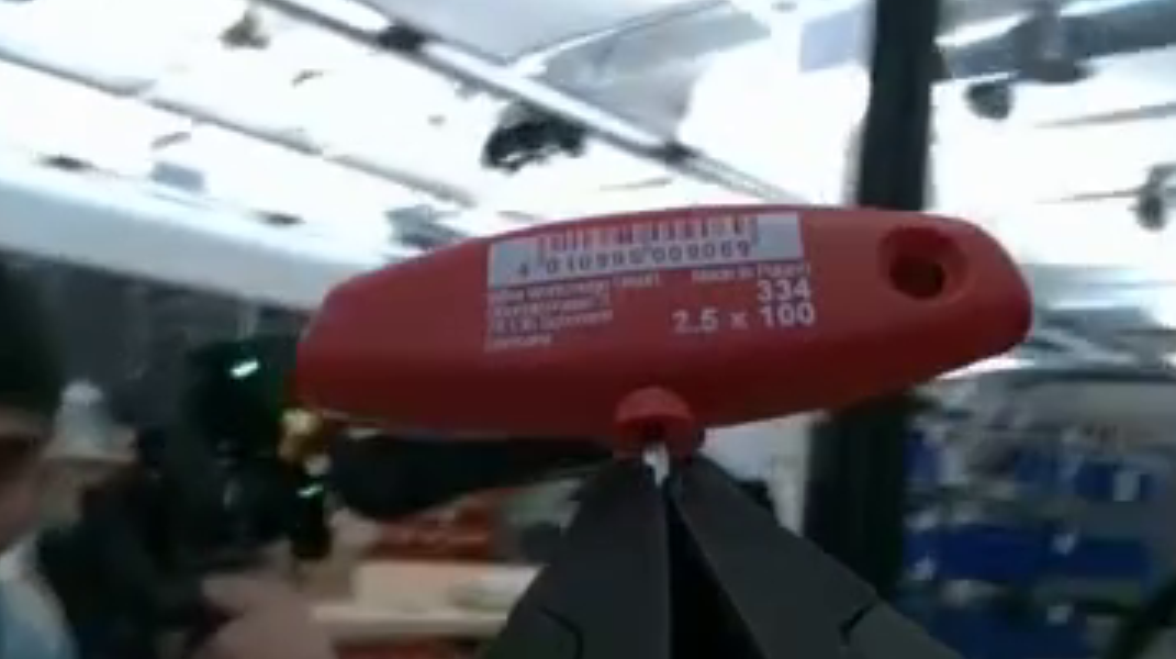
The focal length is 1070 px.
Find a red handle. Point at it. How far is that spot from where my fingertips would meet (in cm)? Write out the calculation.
Where the fingertips would meet: pixel (673, 524), depth ≈ 10.9 cm
Red handle: pixel (739, 311), depth ≈ 10.8 cm
Forward = object depth − fingertip depth = 10.8 − 10.9 = -0.1 cm
Right of the fingertips ≈ 0.7 cm
Down from the fingertips ≈ -2.2 cm
Distance = √(forward² + right² + down²) = √((-0.1)² + 0.7² + (-2.2)²) = 2.3 cm
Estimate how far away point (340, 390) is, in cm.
11.1
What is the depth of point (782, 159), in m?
3.599
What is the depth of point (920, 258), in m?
0.113
